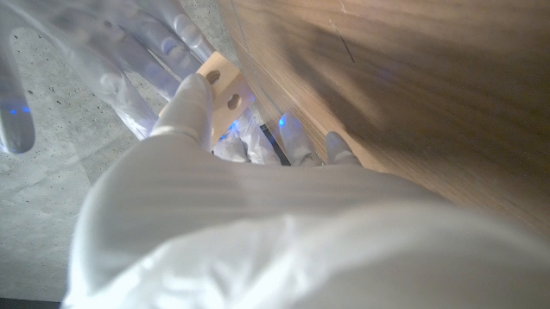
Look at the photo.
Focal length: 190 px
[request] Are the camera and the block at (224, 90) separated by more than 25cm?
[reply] no
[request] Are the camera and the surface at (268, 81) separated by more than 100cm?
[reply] no
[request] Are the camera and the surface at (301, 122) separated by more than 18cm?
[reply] yes
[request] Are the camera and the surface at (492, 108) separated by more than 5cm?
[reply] yes
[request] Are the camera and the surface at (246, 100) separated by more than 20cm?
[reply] no
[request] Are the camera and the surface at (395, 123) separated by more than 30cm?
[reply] no
